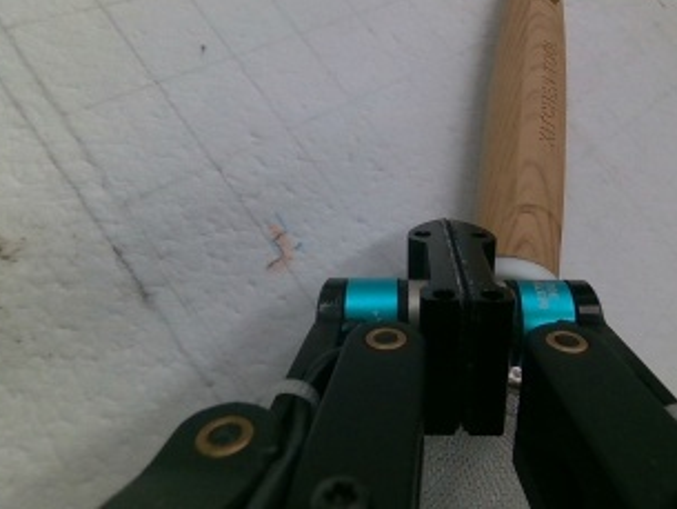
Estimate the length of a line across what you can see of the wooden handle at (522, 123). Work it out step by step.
True span ~ 2.1 cm
Endpoints: (486, 121), (564, 126)
Apparent span = sqrt((564 - 486)**2 + (126 - 121)**2) = 78 px
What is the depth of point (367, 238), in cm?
11.2
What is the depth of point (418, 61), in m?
0.139
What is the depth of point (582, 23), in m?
0.175
